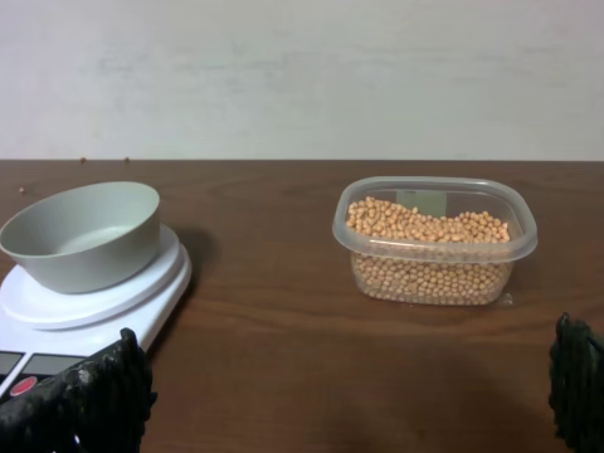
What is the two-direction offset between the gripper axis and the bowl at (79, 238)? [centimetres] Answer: Move the gripper 24.3 cm left and 9.7 cm down.
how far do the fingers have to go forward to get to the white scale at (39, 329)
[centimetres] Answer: That'd be 17.2 cm.
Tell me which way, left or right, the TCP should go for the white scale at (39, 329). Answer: I'm going with left.
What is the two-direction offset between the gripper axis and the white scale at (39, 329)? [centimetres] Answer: It's 22.8 cm left and 12.8 cm down.
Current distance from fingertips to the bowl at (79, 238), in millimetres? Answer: The gap is 370 mm.
